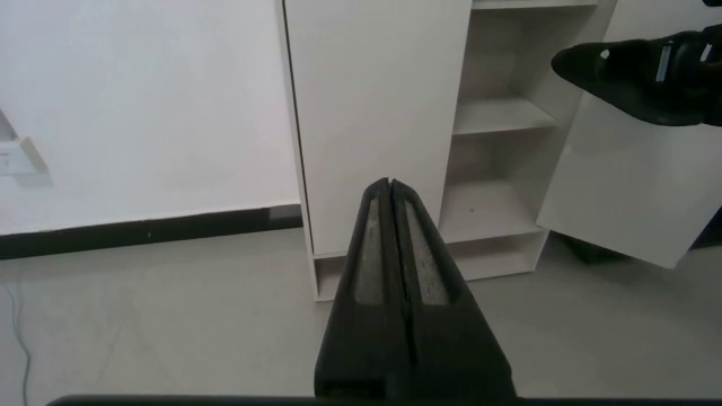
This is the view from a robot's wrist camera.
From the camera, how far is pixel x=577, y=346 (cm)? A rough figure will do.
63 centimeters
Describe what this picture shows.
A black gripper points toward a white cabinet with one door closed and the other open to reveal empty shelves, standing on a light floor beside a white wall with a dark baseboard.
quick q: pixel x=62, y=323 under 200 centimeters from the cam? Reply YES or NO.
YES
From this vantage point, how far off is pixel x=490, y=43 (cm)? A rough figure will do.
68 centimeters
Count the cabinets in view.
One cabinet.
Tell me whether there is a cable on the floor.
Yes, a thin pale cable lies on the floor at the left edge.
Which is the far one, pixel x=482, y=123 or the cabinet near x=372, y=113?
pixel x=482, y=123
